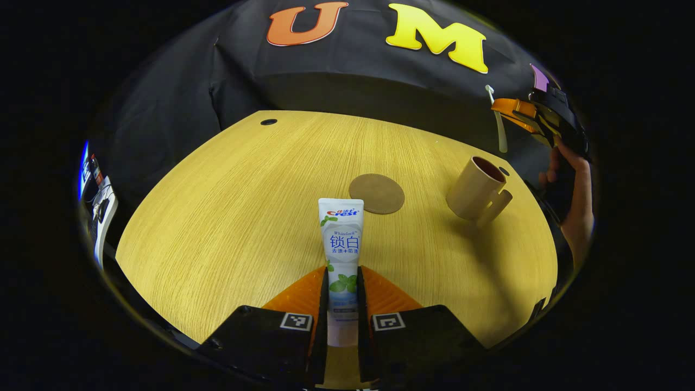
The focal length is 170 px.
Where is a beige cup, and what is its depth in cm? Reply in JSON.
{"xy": [481, 181], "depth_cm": 18.3}
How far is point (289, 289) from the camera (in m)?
0.098
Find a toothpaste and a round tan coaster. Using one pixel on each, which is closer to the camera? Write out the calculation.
Toothpaste: pixel (341, 212), depth ≈ 13.8 cm
Round tan coaster: pixel (375, 189), depth ≈ 25.9 cm
Comparison: 13.8 < 25.9
Closer: toothpaste
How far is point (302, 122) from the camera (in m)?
0.426
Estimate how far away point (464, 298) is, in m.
0.139
